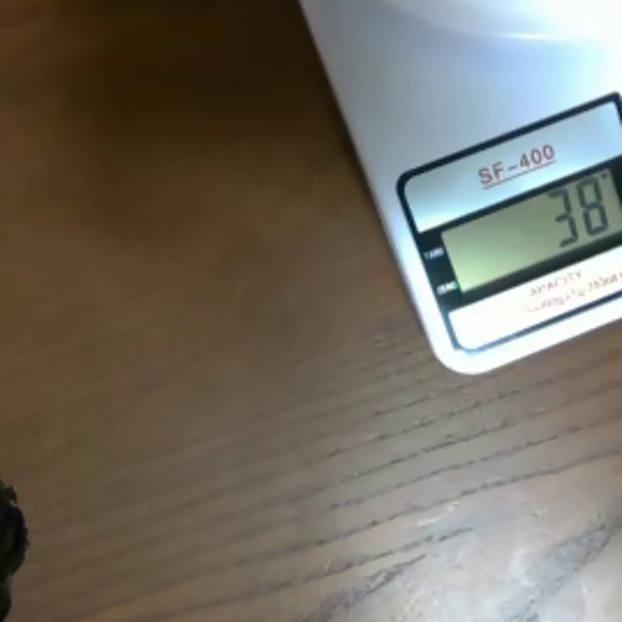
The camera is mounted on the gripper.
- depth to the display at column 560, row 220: 8 inches
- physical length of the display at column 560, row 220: 2 inches
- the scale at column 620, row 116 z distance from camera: 8 inches
